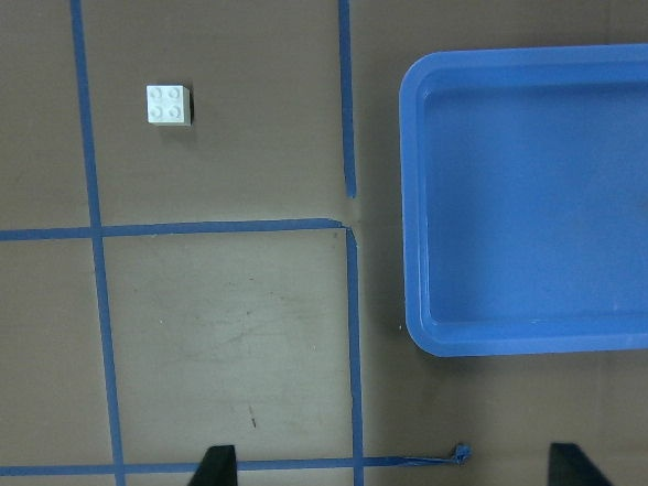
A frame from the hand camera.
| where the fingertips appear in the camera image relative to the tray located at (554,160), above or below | below |
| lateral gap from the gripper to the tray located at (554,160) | right: 7 in |
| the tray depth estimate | 19 in |
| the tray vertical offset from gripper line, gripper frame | up: 5 in |
